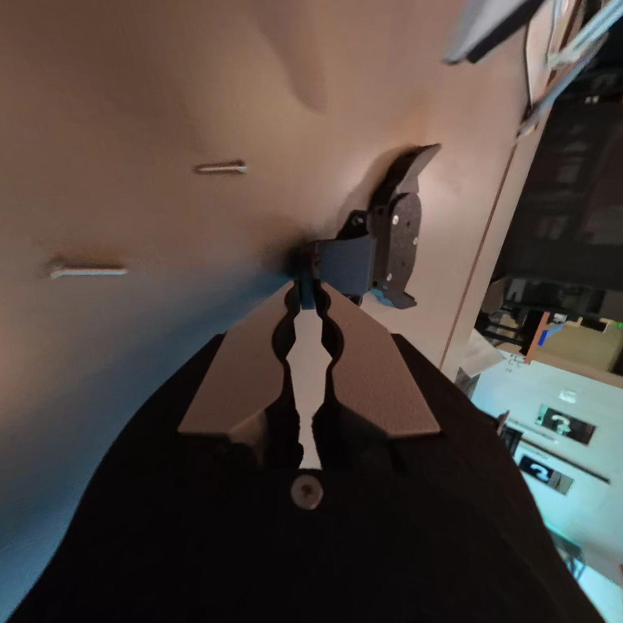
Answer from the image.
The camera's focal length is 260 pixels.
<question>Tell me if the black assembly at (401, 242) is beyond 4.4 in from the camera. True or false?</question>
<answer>True.</answer>
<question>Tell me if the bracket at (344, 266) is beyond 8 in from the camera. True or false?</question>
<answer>False.</answer>
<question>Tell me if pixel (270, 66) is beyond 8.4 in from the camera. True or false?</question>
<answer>False.</answer>
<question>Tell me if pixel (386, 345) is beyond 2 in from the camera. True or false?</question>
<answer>True.</answer>
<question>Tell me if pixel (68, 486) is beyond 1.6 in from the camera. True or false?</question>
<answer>True.</answer>
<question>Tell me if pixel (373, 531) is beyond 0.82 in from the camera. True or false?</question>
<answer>True.</answer>
